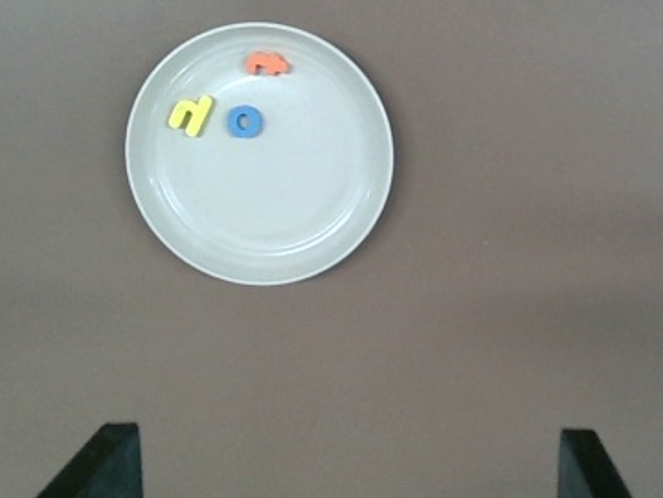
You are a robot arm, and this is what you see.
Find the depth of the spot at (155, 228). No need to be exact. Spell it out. five hundred fifty-seven millimetres
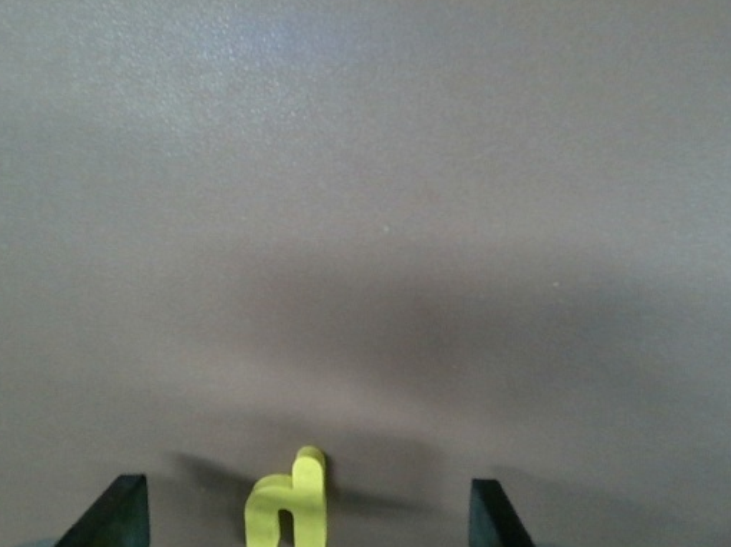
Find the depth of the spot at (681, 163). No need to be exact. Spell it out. one hundred forty-eight millimetres
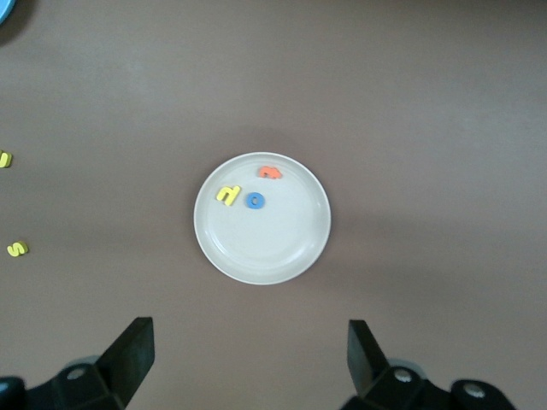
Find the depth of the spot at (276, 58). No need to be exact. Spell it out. four hundred sixty-four millimetres
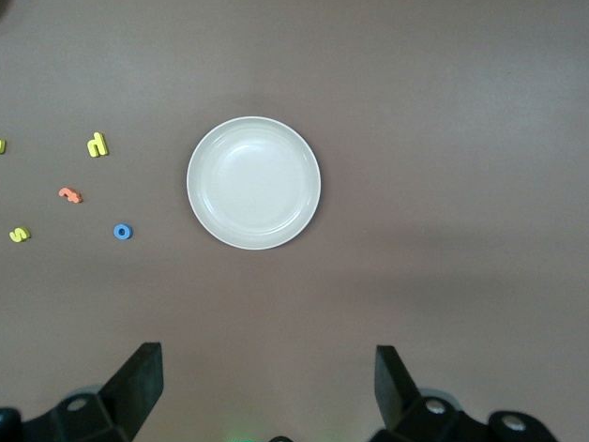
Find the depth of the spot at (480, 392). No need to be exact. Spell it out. six hundred forty-two millimetres
